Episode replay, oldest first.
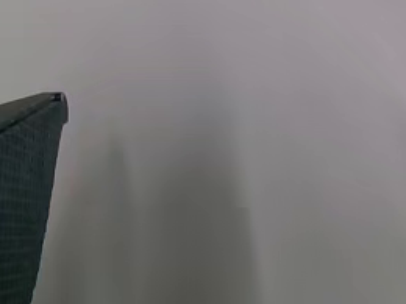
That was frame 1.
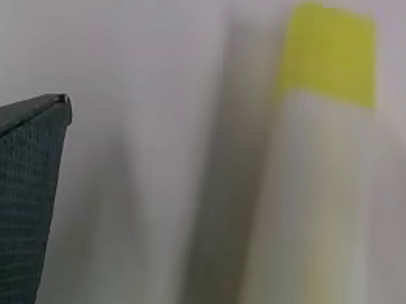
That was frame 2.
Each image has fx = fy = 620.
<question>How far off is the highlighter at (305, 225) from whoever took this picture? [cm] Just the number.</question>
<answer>14.3</answer>
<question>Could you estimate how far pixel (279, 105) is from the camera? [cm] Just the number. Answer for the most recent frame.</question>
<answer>16.2</answer>
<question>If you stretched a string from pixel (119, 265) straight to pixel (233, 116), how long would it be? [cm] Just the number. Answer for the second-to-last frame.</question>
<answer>4.9</answer>
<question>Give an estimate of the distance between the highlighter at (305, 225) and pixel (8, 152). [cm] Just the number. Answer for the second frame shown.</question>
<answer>8.3</answer>
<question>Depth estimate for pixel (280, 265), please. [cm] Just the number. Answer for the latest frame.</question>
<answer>13.6</answer>
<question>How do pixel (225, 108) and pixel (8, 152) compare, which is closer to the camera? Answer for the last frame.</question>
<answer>pixel (8, 152)</answer>
